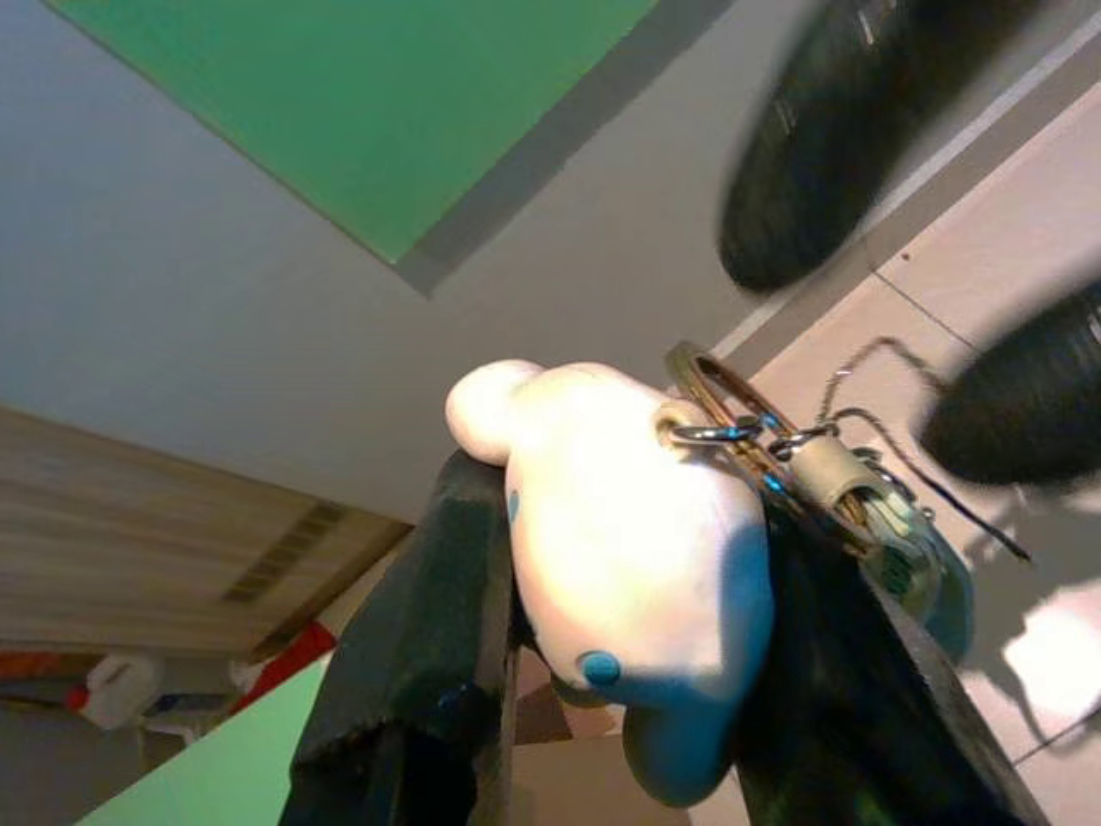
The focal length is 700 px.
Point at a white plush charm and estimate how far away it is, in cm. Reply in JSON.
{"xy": [640, 541], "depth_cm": 6.4}
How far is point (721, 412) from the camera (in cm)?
7.7
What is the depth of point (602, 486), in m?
0.07
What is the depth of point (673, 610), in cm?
6.2
